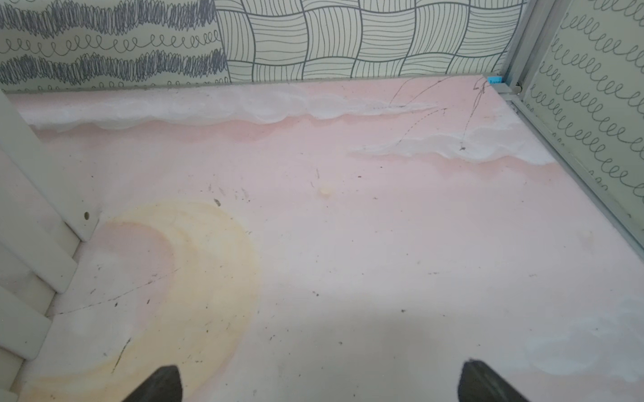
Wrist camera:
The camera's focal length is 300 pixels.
1. How long would a straight line from the point at (151,50) to the point at (80,147) be in centimeters? Reply in plain English.
Looks like 15.5 cm.
2. which is nearer, the point at (151,50) or the point at (623,185)
Reply in plain English.
Closer: the point at (623,185)
3. Guess how far the point at (141,86) is from the lens. Report lengths in centimeters. Reply in plain English.
41.2 cm.
4. Say how far the point at (416,210) is from the point at (532,190). Report lengths in centimeters. Reply in plain English.
approx 10.6 cm
